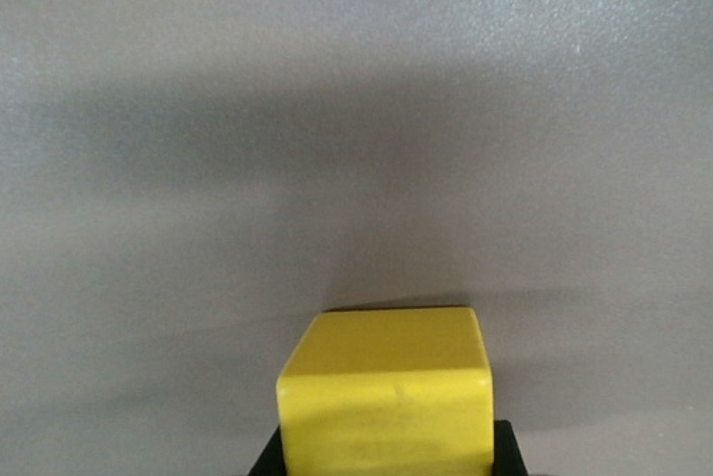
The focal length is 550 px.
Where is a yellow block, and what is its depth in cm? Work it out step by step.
Pixel: (386, 393)
Opposite edges: (283, 437), (492, 429)
Span in the image = √((492 - 283)² + (437 - 429)²) = 209 px
True span ≈ 4.8 cm
Depth = focal length · true span / span in the image = 550 · 4.8 / 209 = 12.6 cm
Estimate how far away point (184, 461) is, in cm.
18.3
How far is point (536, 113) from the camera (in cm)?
14.6
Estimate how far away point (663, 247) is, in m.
0.157
